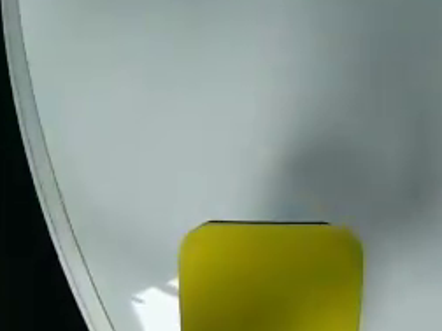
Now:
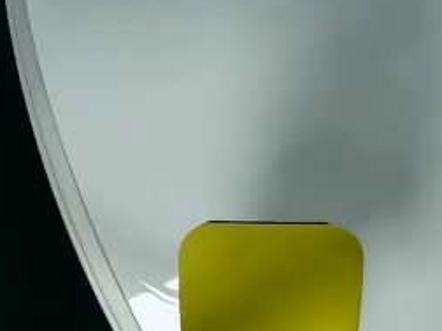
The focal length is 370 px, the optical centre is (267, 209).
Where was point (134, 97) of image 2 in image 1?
[118, 96]
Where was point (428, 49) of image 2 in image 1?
[428, 46]
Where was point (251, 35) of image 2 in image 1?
[238, 32]
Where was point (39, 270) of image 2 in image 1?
[25, 269]
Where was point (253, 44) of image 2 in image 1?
[240, 41]
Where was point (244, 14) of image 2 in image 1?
[232, 11]
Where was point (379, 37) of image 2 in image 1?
[374, 33]
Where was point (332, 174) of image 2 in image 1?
[320, 177]
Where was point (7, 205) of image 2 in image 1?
out of view
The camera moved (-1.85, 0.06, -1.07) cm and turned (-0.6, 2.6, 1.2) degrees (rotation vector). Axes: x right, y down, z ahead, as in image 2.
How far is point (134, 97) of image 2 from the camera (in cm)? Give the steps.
Match in image 1: (118, 96)
Lens distortion: too large to triangulate
Estimated depth: about 20.8 cm
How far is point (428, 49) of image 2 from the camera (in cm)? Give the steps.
Match in image 1: (428, 46)
Lens distortion: too large to triangulate
Estimated depth: about 21.2 cm
